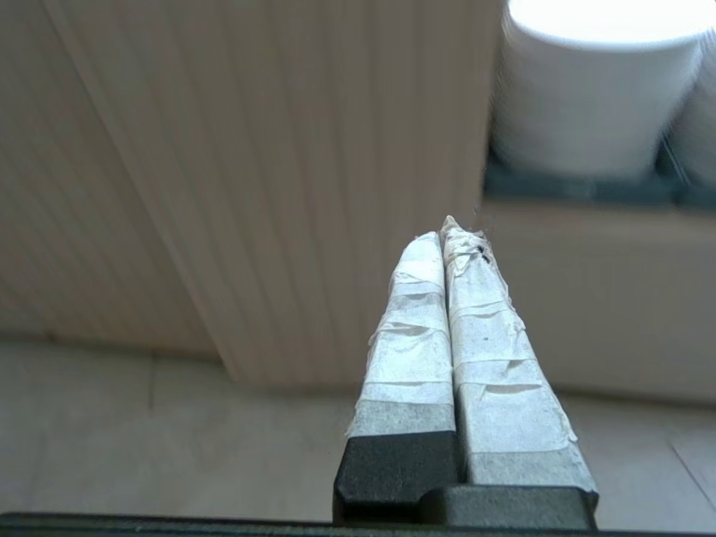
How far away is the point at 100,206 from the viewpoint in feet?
2.448

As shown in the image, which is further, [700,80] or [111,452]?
[111,452]

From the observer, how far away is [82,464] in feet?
3.015

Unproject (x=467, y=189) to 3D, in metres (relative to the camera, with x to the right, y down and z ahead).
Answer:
(0.137, -0.099, 0.593)

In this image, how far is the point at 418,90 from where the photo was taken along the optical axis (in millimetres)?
518

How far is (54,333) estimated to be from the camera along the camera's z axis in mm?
1055

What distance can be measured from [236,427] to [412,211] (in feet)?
1.871

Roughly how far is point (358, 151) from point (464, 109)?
137 mm

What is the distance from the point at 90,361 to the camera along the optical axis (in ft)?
3.534

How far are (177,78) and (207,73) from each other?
40 millimetres

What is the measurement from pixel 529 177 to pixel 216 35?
42.4cm

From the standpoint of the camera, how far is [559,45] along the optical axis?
1.803 feet

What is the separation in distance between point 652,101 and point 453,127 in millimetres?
270

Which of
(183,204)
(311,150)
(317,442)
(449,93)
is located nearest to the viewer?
(449,93)

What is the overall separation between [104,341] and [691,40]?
1.128 metres

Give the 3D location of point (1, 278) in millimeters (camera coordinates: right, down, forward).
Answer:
(-652, 19, 940)

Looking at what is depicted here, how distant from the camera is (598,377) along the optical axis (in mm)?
821

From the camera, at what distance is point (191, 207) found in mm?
711

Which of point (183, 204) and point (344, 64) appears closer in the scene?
point (344, 64)

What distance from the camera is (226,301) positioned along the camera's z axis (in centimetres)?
85.7

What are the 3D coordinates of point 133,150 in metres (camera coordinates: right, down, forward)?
(-0.292, -0.155, 0.657)

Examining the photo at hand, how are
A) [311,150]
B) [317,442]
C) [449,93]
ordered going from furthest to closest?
[317,442]
[311,150]
[449,93]
